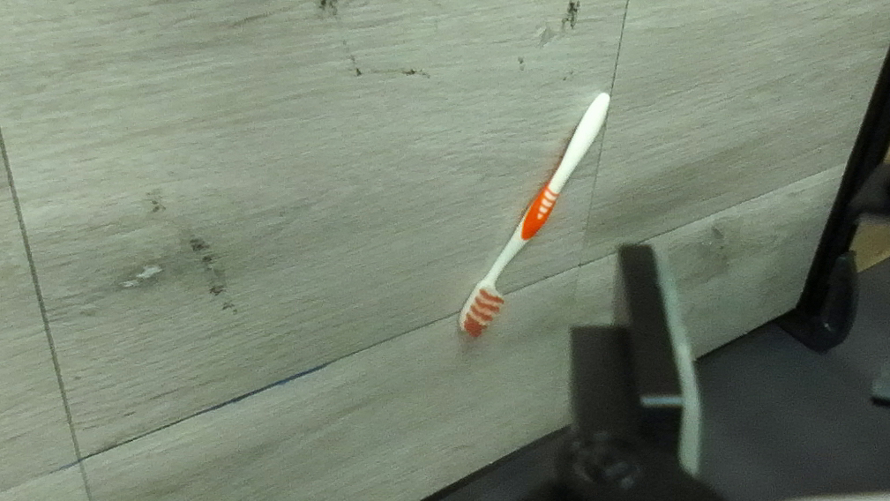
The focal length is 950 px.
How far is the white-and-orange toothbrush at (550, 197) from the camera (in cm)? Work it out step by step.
Real size: about 15.7 cm
Edge pixels: (465, 333), (608, 106)
Size in the image = sqrt((608 - 465)^2 + (333 - 106)^2) = 268 px
Distance from the camera = focal length * real size / size in the image = 950 * 15.7 / 268 = 55.7 cm
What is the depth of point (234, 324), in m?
0.45
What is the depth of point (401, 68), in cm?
43.5
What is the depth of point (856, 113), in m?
0.74
